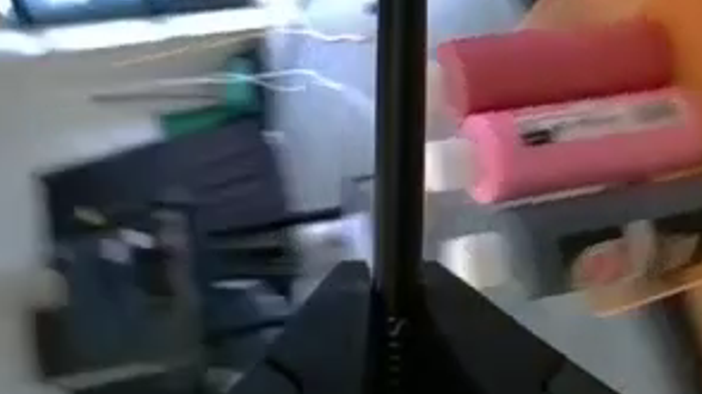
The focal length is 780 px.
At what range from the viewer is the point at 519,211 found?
15.62 inches

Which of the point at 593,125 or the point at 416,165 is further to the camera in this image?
the point at 593,125

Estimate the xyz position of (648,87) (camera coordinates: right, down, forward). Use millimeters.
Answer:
(173, -65, 459)

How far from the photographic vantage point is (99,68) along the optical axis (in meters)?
4.578

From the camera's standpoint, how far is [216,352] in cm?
330.3

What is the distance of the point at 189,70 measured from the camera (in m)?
4.714

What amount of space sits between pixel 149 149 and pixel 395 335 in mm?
4591

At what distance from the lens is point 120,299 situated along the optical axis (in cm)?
314.3

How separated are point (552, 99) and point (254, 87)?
449.2 centimetres

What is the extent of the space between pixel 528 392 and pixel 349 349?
0.69 inches

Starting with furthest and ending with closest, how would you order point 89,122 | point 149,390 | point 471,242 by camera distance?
point 89,122 > point 149,390 > point 471,242

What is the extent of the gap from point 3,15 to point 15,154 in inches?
32.76

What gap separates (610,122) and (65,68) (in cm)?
455.7

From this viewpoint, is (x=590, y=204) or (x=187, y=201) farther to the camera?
(x=187, y=201)

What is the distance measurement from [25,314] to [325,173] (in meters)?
1.799

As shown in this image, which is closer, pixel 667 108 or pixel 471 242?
pixel 471 242

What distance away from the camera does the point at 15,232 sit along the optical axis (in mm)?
4187

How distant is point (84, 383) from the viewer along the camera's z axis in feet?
10.051

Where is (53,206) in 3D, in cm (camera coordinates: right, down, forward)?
(-158.4, 5.0, 403.4)

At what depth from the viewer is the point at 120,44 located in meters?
4.633

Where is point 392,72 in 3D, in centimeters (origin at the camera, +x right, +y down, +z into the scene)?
(0.5, -1.6, 9.7)

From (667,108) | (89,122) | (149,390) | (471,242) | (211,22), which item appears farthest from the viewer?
(211,22)

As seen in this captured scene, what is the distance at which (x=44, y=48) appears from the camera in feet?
14.829
